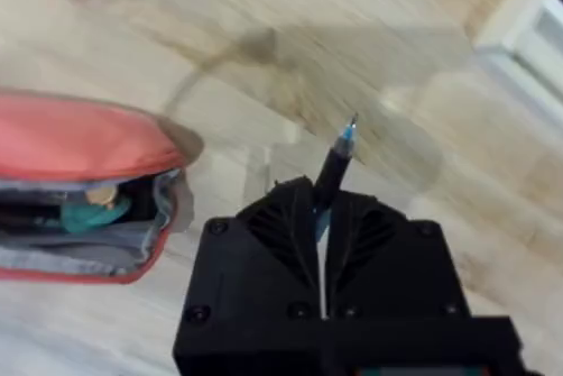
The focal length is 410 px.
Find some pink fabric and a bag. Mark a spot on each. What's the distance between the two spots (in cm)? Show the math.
Pink fabric: at (36, 138), depth ~ 20.9 cm
Bag: at (71, 163), depth ~ 21.1 cm
Difference across the image ~ 2.1 cm
Depth difference = 21.1 - 20.9 = 0.2 cm
Total distance = sqrt(difference across the image**2 + depth difference**2) = sqrt(2.1**2 + 0.2**2) = 2.1 cm
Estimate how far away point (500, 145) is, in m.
0.329
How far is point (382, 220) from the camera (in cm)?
15.0
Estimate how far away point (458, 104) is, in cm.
31.5
